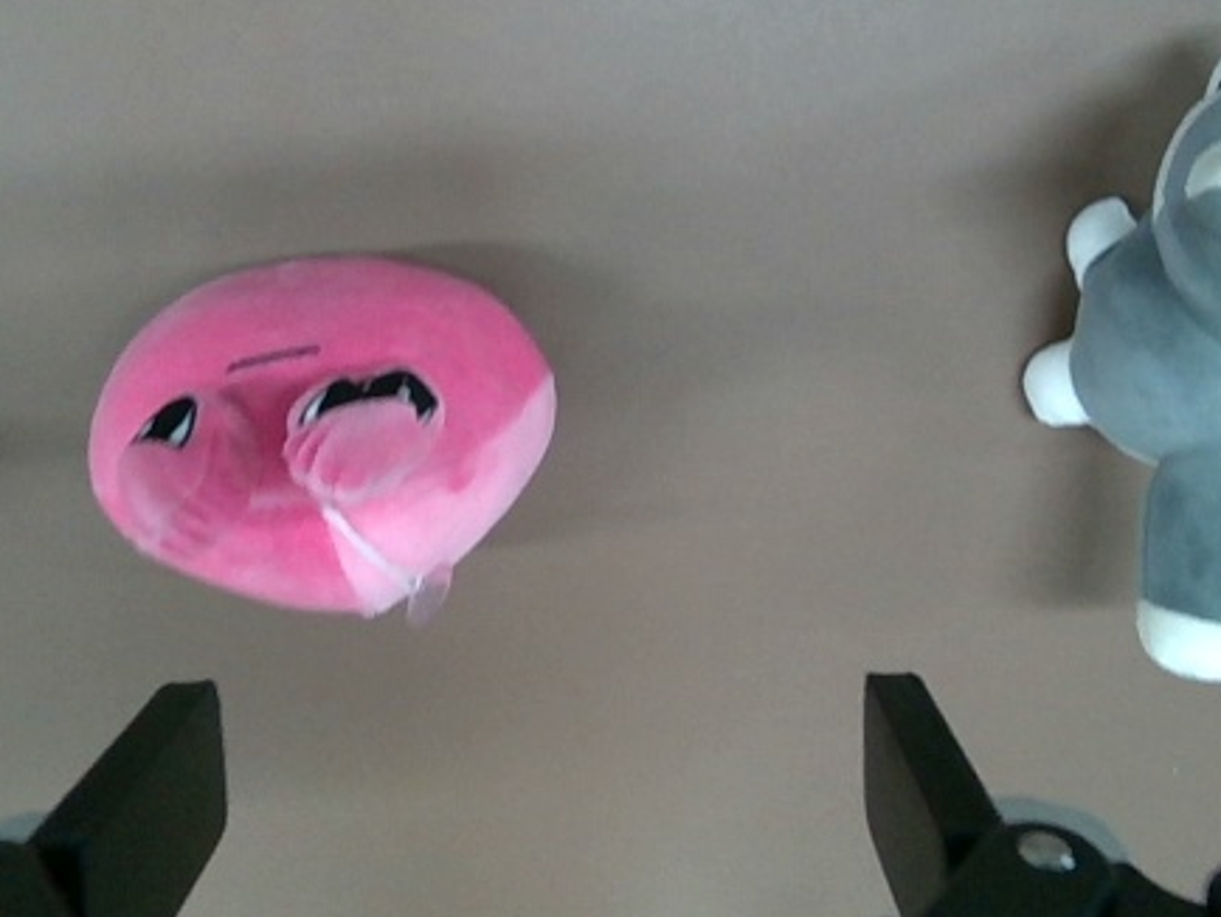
how wide would u say the pale pink toy at (313,434) is
[cm] Number only.
Answer: 16.8
Could you estimate how far the pale pink toy at (313,434) is from the camera in cm? Number only.
Answer: 34.3
